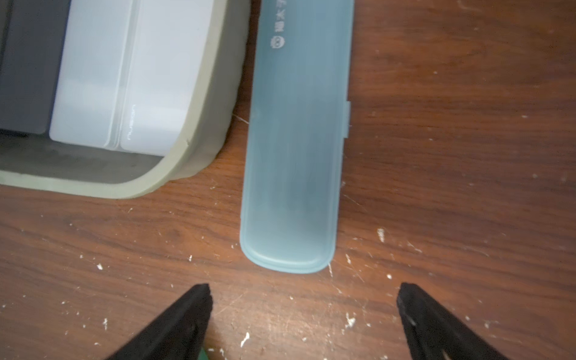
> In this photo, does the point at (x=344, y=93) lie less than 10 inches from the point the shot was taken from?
yes
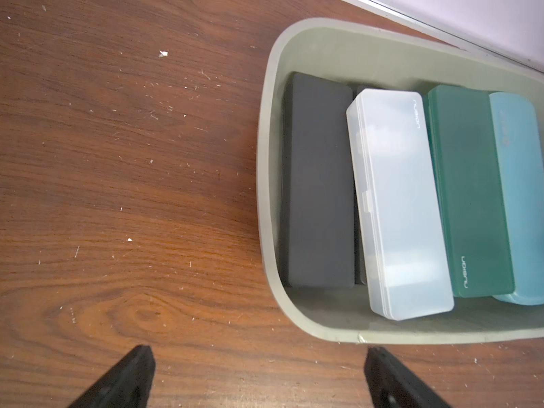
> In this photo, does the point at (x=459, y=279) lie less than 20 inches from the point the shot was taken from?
yes
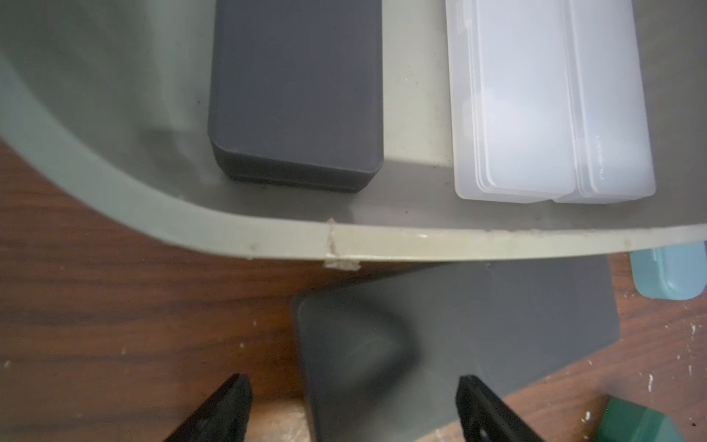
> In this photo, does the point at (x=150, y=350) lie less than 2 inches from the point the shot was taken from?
no
